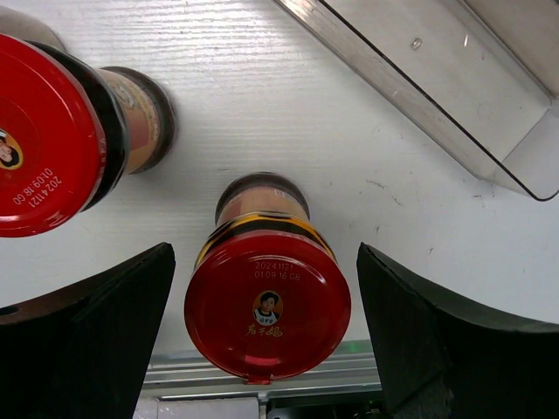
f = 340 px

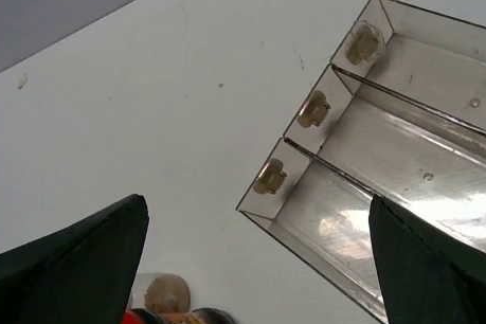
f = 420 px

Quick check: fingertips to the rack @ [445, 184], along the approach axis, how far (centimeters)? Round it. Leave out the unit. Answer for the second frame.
13

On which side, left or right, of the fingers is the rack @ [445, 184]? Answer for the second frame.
right

